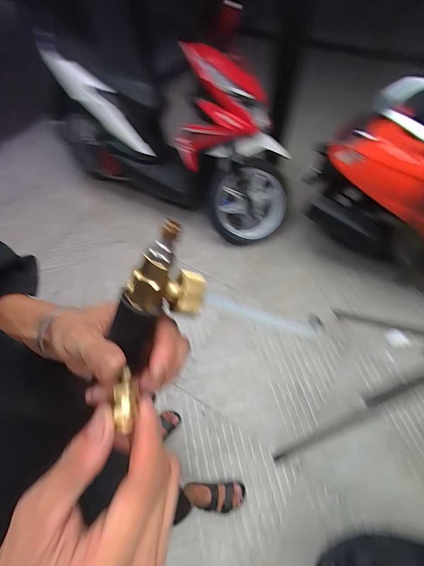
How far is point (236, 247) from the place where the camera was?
1.651 m

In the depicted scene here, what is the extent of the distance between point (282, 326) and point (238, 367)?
324 mm

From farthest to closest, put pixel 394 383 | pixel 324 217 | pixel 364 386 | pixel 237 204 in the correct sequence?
pixel 237 204, pixel 324 217, pixel 364 386, pixel 394 383

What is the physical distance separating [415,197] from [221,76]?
0.971 meters

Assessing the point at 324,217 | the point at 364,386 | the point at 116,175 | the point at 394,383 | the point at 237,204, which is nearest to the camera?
the point at 394,383

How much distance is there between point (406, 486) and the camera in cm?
104.6

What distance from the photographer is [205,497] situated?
0.971m

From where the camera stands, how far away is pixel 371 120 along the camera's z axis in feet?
3.507

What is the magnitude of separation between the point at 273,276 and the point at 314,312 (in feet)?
0.968

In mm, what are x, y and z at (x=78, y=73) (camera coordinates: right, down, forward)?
(-709, -1106, 1444)

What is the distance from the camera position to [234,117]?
1242mm

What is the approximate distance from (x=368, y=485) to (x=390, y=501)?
82 mm

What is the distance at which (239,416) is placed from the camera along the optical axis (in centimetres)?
118.3

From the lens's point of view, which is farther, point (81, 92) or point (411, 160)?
point (81, 92)

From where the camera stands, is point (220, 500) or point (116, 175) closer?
point (220, 500)

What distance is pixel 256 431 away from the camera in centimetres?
114.3

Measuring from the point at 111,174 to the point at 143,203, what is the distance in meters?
0.264

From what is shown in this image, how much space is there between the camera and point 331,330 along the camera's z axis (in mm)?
1401

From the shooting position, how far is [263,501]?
3.384ft

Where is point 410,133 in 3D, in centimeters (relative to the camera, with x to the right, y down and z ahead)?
(66.3, -50.0, 91.1)

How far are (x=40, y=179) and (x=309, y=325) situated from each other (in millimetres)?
2050

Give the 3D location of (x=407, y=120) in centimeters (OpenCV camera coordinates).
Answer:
(64.3, -53.6, 89.9)

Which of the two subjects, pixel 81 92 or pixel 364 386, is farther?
pixel 81 92
